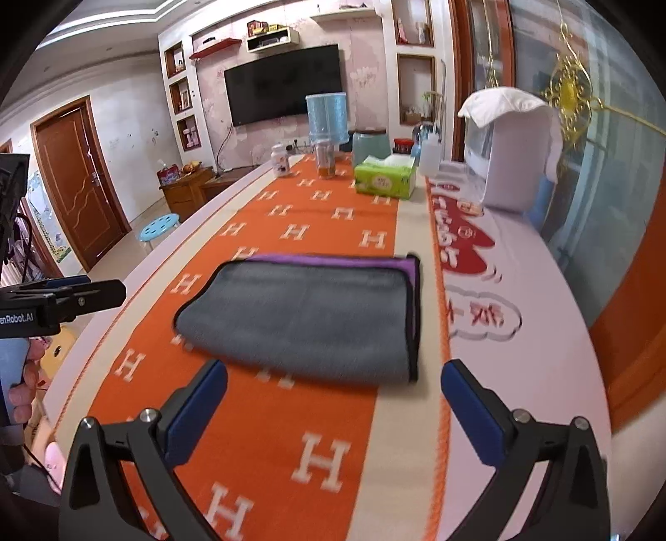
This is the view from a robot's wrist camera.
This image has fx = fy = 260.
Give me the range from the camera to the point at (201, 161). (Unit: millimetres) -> 2239
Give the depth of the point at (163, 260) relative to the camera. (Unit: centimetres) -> 45.8
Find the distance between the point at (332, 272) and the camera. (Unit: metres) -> 0.362
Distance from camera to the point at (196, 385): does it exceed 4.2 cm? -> yes
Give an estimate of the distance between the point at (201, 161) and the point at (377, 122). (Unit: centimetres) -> 184.9
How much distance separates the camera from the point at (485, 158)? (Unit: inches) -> 17.6
